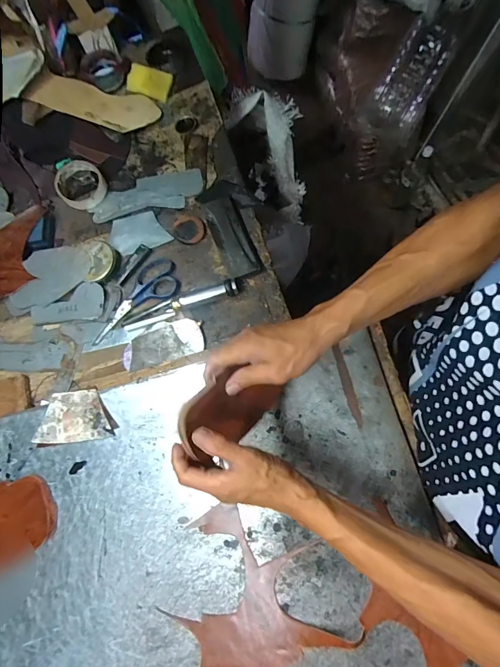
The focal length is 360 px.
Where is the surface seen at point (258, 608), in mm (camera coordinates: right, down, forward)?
(10, 332, 436)

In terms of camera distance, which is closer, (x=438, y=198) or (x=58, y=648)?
(x=58, y=648)

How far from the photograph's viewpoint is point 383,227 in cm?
156.7

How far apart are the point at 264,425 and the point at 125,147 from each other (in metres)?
0.602

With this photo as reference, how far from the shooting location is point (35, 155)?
699 millimetres

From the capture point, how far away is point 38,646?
458 mm

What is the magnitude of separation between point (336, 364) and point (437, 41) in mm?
1385

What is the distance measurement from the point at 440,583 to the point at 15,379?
610 mm

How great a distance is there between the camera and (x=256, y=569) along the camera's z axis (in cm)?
44.8

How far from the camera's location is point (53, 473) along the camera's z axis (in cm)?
51.5

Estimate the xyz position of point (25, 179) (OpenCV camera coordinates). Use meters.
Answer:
(-0.436, -0.299, 0.702)

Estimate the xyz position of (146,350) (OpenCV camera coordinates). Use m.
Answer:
(-0.162, 0.027, 0.564)

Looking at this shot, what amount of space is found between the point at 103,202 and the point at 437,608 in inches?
28.97

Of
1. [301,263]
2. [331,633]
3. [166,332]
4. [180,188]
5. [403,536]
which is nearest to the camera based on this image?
[403,536]

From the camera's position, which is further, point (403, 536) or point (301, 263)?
point (301, 263)

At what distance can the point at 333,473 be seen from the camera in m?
0.462

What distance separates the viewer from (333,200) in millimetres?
1576

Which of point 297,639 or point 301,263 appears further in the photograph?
point 301,263

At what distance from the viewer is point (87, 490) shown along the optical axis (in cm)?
50.4

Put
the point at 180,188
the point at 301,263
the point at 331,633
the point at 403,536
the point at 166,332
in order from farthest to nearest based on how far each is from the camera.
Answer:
the point at 301,263, the point at 180,188, the point at 166,332, the point at 331,633, the point at 403,536

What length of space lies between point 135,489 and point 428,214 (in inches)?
60.97

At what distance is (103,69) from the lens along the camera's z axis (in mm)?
747

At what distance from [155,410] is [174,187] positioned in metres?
0.410
